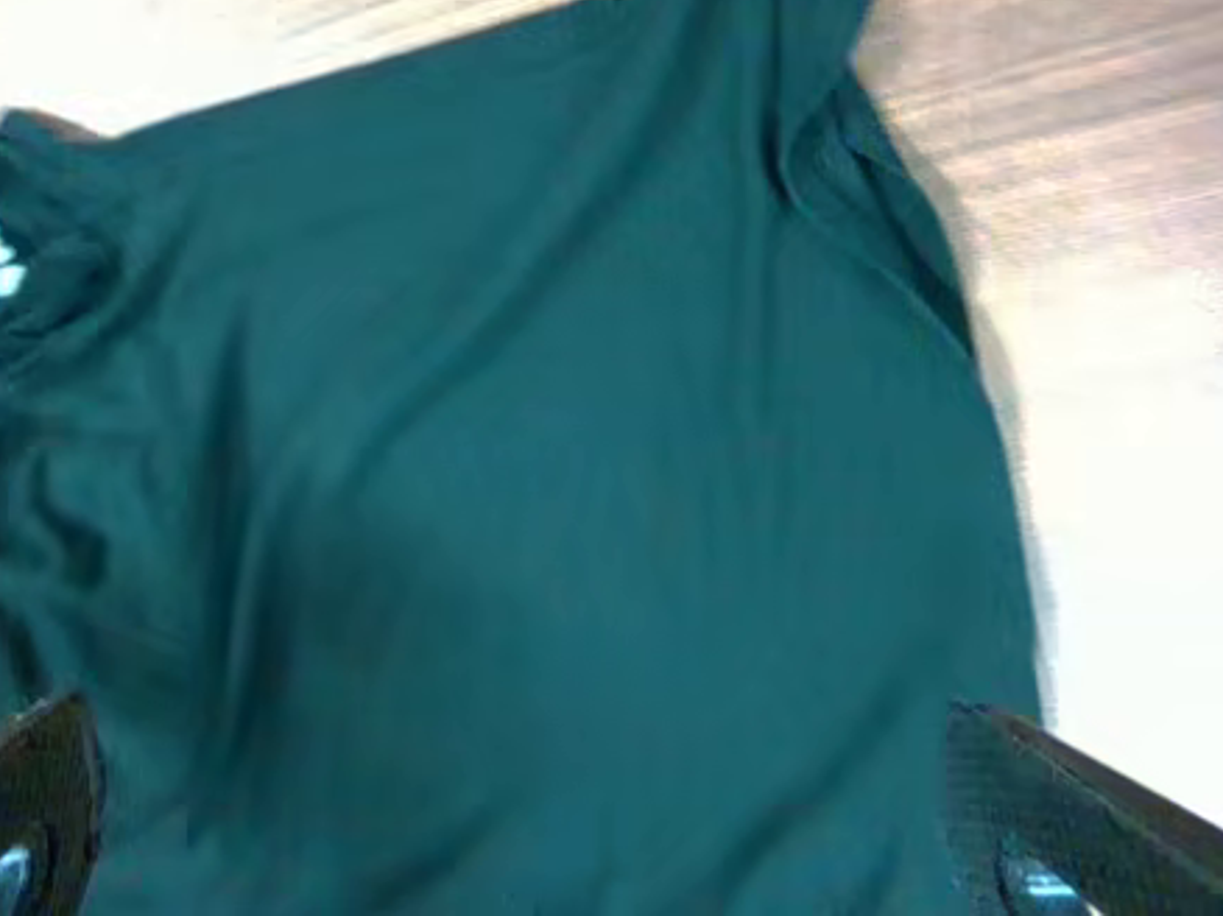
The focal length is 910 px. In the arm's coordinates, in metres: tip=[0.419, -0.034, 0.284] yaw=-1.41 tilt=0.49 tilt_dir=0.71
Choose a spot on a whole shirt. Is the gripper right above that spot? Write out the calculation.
Whole shirt: pixel (487, 470)
Spot straight below the gripper: (727, 485)
Gap right in the picture ≈ -0.105 m
Gap up in the picture ≈ 0.003 m
Picture right, in the arm's axes = (cos(yaw), sin(yaw)) = (cos(-1.41), sin(-1.41)) = (0.160, -0.987)
Picture up, in the arm's axes = (-sin(yaw), cos(yaw)) = (0.987, 0.160)
Move = gap right × picture right + gap up × picture up = -0.105 × (0.160, -0.987) + 0.003 × (0.987, 0.160) = (-0.014, 0.104) m
Target = tip + move = (0.419, -0.034) + (-0.014, 0.104) = (0.405, 0.070) m
Length of the move = √((-0.014)² + 0.104²) = 0.105 m
Lined up (within 0.02 m)? 0.105 ≥ 0.02, so no
